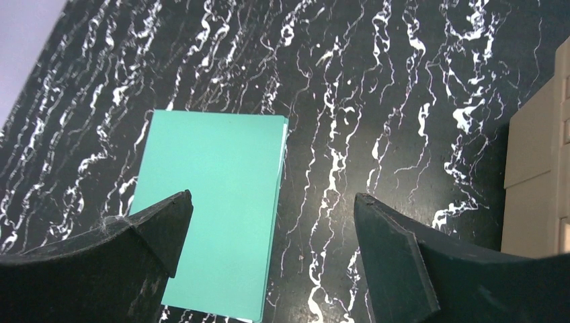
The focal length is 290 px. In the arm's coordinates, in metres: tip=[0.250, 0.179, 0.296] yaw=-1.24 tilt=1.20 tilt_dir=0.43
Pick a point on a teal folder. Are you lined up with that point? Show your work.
Teal folder: pixel (212, 155)
Going straight down, the gripper lands at: (328, 236)
Error right in the picture ≈ -0.182 m
Error up in the picture ≈ 0.136 m
Picture right, in the arm's axes = (cos(yaw), sin(yaw)) = (cos(-1.24), sin(-1.24)) = (0.325, -0.946)
Picture up, in the arm's axes = (-sin(yaw), cos(yaw)) = (0.946, 0.325)
Move = error right * picture right + error up * picture up = -0.182 * (0.325, -0.946) + 0.136 * (0.946, 0.325) = (0.070, 0.216) m
New position = tip + move = (0.250, 0.179) + (0.070, 0.216) = (0.320, 0.395) m
Length of the move = sqrt(0.070^2 + 0.216^2) = 0.227 m
Lined up (within 0.02 m)? 0.227 >= 0.02, so no
